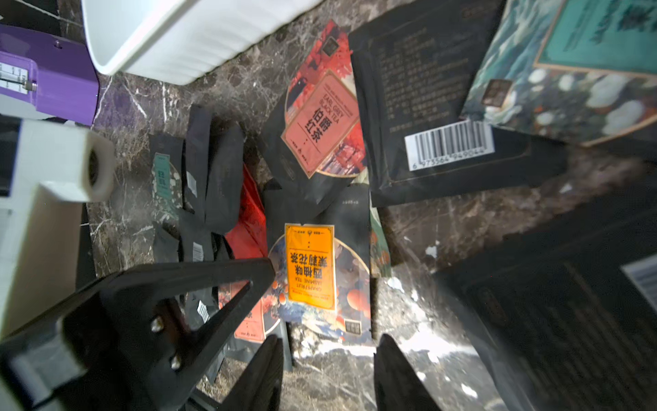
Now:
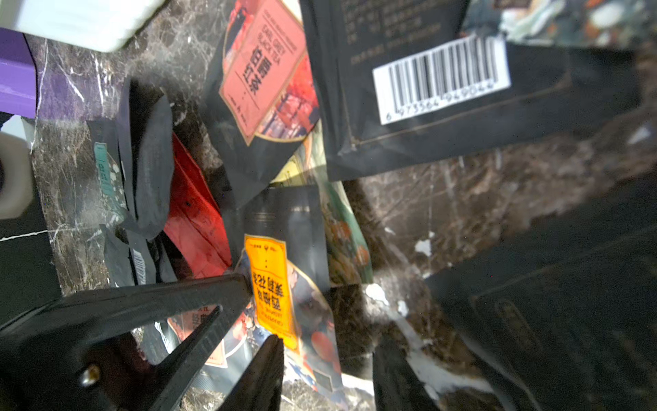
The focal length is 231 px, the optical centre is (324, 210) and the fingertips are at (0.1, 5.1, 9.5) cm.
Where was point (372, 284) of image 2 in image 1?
[391, 277]
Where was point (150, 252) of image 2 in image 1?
[212, 245]
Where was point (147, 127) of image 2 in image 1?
[219, 148]
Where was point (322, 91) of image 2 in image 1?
[369, 147]
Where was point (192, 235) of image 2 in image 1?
[242, 234]
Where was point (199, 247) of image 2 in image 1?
[247, 244]
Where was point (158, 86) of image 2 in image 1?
[222, 115]
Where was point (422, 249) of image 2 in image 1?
[430, 253]
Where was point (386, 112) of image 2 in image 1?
[413, 163]
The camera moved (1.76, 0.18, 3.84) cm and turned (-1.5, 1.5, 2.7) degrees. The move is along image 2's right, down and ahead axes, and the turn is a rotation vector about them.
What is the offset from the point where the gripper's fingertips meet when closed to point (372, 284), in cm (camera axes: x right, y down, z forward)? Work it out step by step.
In image 1: (391, 277)
Lens distortion: small
With the camera's turn undone = (391, 277) rotated by (1.5, -1.5, -2.7) degrees = (387, 267)
Disparity in y = 267 - 284 = -17 px
Pixels from centre = 267 - 210 = 57 px
Depth = (focal length * move down - pixels from centre * move ahead) / disparity = (231 * 0.18 - 57 * 3.84) / (-17) = (41.58 - 218.88) / (-17) = -177.3 / (-17) = 10.4 cm
Right of the camera ~ 2.1 cm
Down from the camera ~ 3.1 cm
Offset = (right, down, depth) - fingertips = (2.1, 3.1, 10.4) - (0.1, 5.1, 9.5) = (2.0, -2.0, 0.9) cm
If I closed now, would that point be between the fingertips? no
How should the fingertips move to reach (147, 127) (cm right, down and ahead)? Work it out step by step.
In image 1: (219, 148)
Lens distortion: small
With the camera's turn undone = (219, 148) rotated by (1.5, -1.5, -2.7) degrees = (208, 146)
Disparity in x = 208 - 147 = 61 px
Pixels from centre = 208 - 324 = -116 px
Depth = (focal length * move right - pixels from centre * move ahead) / disparity = (231 * 1.76 - (-116) * 3.84) / 61 = (406.56 - (-445.44)) / 61 = 852 / 61 = 14.0 cm
Right of the camera ~ -10.8 cm
Down from the camera ~ -4.7 cm
Offset = (right, down, depth) - fingertips = (-10.8, -4.7, 14.0) - (0.1, 5.1, 9.5) = (-10.9, -9.8, 4.5) cm
If I closed now, would that point be between the fingertips? no
